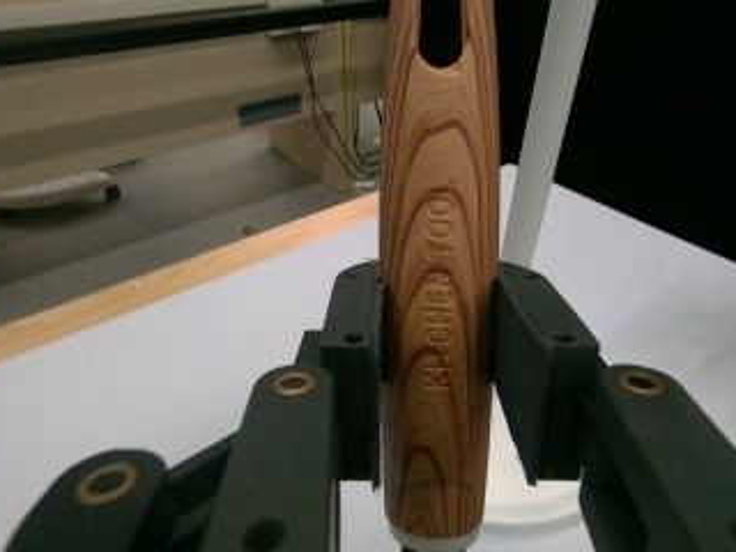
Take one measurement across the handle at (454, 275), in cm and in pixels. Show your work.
True size ≈ 2.2 cm
Edge pixels: (385, 274), (496, 276)
Size in the image = sqrt((496 - 385)^2 + (276 - 274)^2) = 111 px
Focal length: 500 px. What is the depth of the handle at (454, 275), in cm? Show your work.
Distance = focal length * true size / size in the image = 500 * 2.2 / 111 = 9.9 cm
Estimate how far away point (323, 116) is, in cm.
169.0
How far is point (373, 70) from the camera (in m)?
1.700
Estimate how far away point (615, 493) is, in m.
0.069
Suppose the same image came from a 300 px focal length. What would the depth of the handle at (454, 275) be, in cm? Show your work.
Distance = focal length * true size / size in the image = 300 * 2.2 / 111 = 5.9 cm
